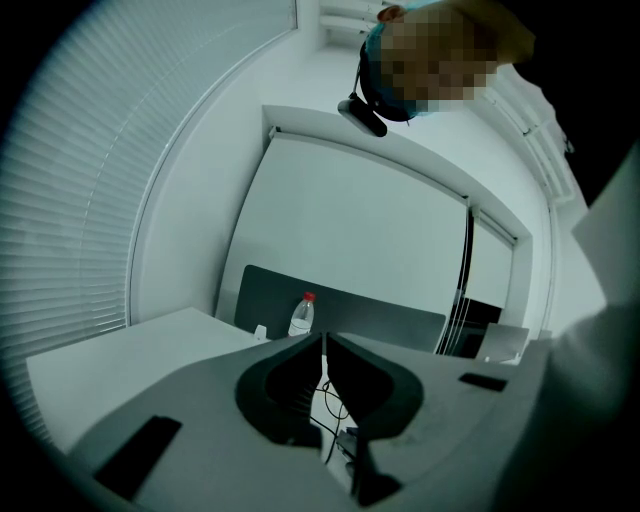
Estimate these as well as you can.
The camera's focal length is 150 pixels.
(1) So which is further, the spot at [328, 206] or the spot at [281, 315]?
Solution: the spot at [328, 206]
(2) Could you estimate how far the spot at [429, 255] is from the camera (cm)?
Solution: 67.8 cm
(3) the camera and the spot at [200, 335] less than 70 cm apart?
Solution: yep
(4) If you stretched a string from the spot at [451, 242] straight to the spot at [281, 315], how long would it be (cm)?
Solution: 93.2 cm
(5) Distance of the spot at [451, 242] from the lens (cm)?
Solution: 68.9 cm
